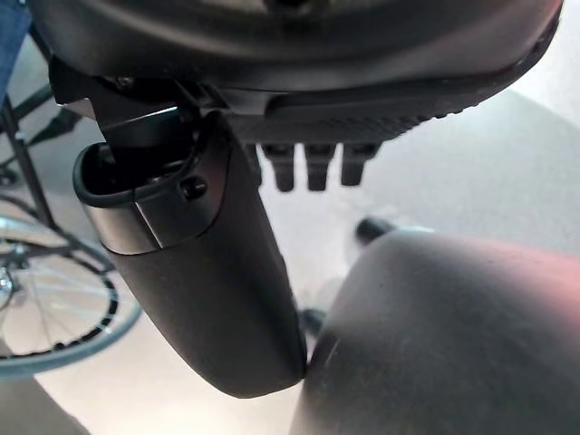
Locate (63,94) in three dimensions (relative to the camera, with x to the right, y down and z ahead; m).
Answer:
(-0.041, -0.024, 0.050)

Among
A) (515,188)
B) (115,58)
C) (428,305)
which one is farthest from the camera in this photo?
(515,188)

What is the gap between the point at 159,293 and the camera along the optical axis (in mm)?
62

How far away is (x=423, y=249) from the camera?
92 mm

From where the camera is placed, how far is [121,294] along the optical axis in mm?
623

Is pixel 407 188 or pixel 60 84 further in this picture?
pixel 407 188

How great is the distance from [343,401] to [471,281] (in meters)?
0.045

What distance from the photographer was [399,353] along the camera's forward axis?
0.064 m

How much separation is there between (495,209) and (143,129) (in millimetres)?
632

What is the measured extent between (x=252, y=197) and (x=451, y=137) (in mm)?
590

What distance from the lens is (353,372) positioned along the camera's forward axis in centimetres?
7.4

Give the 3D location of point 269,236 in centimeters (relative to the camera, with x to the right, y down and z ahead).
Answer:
(-0.4, 0.3, 6.8)

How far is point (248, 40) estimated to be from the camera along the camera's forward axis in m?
0.042

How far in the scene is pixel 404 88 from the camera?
52 millimetres

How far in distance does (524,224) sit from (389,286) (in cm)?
59.5

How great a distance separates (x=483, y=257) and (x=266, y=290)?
62 mm

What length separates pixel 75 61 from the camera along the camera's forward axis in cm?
4.7

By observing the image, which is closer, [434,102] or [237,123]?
[434,102]

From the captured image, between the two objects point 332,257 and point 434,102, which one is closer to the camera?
point 434,102

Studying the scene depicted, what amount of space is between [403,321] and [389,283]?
0.059 feet

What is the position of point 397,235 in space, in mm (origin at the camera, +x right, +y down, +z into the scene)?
(47, 3, 116)

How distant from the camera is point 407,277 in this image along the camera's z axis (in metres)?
0.082

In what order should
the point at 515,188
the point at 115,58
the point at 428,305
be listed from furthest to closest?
the point at 515,188, the point at 428,305, the point at 115,58
